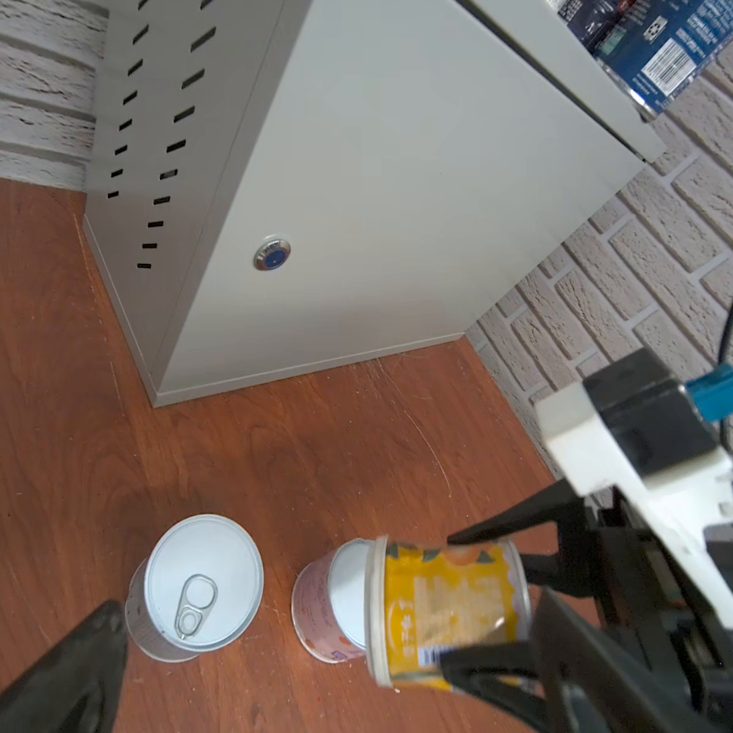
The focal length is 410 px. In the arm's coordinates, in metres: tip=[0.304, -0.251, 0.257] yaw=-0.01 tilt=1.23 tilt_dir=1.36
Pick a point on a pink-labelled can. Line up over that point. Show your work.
Pink-labelled can: at (331, 581)
Where the gripper would land: (136, 712)
Gap right in the image ≈ 0.107 m
Gap up in the image ≈ 0.071 m
Image right, in the arm's axes = (cos(yaw), sin(yaw)) = (cos(-0.01), sin(-0.01)) = (1.000, -0.010)
Image up, in the arm's axes = (-sin(yaw), cos(yaw)) = (0.010, 1.000)
Move = gap right × image right + gap up × image up = 0.107 × (1.000, -0.010) + 0.071 × (0.010, 1.000) = (0.108, 0.070) m
Goal = tip + move = (0.304, -0.251) + (0.108, 0.070) = (0.412, -0.181) m
Length of the move = √(0.108² + 0.070²) = 0.129 m
Lined up before moving (within 0.02 m)? 0.129 ≥ 0.02, so no
